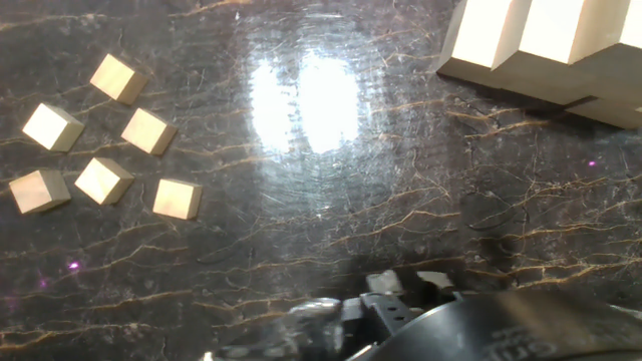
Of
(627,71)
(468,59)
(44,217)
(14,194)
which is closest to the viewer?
(627,71)

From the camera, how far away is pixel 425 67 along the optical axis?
16.59 inches

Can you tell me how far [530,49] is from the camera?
30.5cm

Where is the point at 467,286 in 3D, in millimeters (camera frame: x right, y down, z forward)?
(131, 96, 426)

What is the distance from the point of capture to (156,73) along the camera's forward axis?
1.402 feet

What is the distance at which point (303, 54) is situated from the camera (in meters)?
0.424

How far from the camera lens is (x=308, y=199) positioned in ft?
1.401

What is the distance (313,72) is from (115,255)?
0.254m

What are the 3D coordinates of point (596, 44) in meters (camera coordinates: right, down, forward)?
(0.161, -0.083, 0.273)

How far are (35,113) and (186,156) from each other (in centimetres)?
13.2

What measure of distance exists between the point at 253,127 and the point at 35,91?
0.685 ft

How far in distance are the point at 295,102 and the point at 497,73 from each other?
17.7 cm

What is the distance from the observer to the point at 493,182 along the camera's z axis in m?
0.423

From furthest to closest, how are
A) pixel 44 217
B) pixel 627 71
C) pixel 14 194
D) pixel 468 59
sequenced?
pixel 44 217 > pixel 14 194 > pixel 468 59 > pixel 627 71

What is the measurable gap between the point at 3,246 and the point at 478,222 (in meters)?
0.452

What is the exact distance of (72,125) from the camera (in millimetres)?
411

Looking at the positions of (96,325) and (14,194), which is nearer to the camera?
(14,194)

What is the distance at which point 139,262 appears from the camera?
0.432 m

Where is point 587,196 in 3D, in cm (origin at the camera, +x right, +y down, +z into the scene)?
(24.0, 1.2, 42.2)

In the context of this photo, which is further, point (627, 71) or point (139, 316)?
point (139, 316)

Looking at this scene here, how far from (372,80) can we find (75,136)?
28.2 cm

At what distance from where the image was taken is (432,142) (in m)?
0.422
